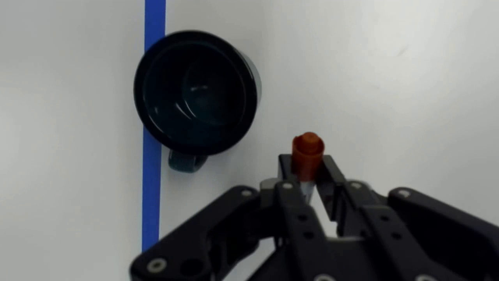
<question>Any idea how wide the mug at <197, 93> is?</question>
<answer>4.0 in</answer>
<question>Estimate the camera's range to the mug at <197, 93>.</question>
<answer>12.2 in</answer>
